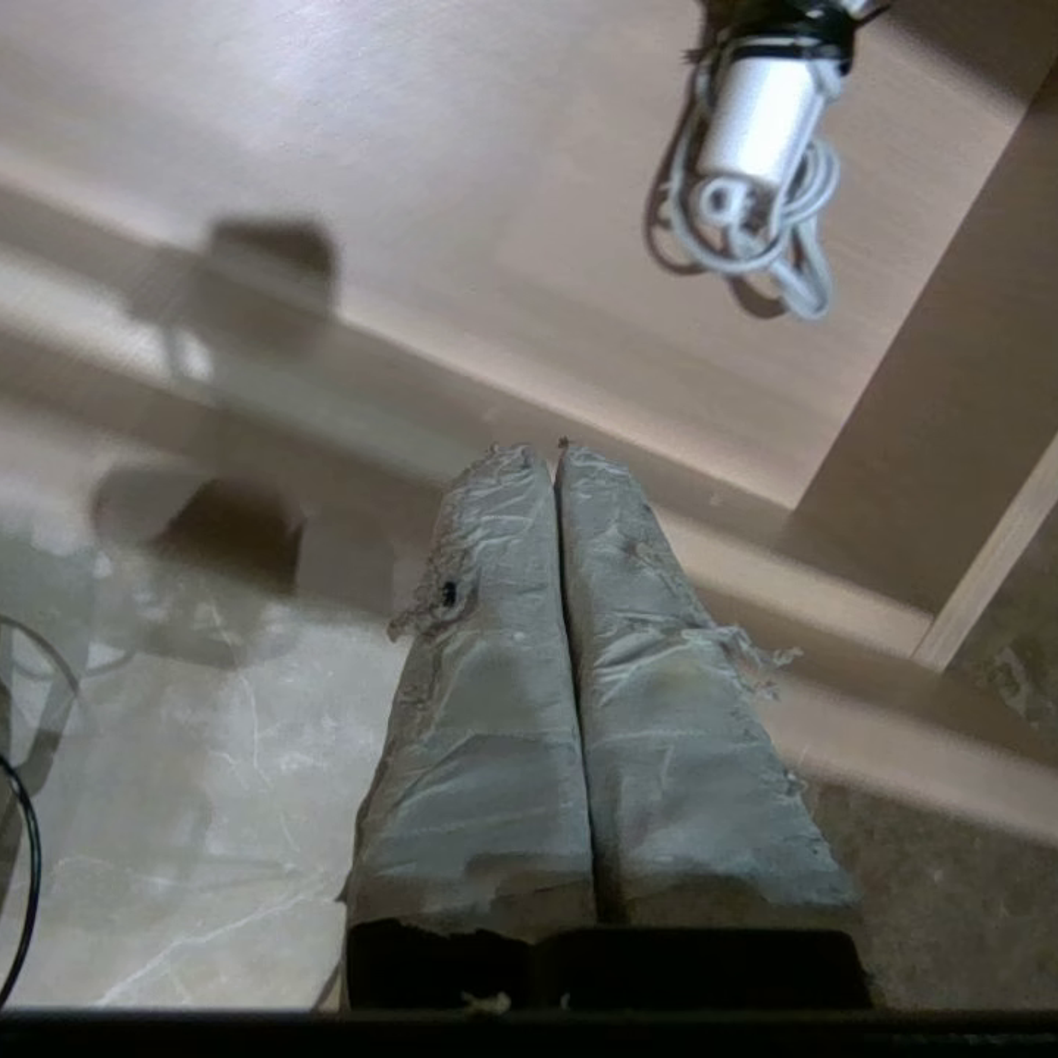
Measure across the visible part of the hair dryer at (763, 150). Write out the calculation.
Real span ≈ 6.9 cm
Edge pixels: (676, 140), (837, 159)
Apparent span = √((837 - 676)² + (159 - 140)²) = 162 px
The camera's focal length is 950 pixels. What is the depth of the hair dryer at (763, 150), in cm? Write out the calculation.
Distance from the camera = focal length · real span / apparent span = 950 · 6.9 / 162 = 40.5 cm
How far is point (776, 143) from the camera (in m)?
0.372
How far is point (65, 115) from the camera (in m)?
0.356
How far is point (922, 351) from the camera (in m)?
0.434
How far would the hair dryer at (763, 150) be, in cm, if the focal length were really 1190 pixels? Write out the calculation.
Distance from the camera = focal length · real span / apparent span = 1190 · 6.9 / 162 = 50.7 cm
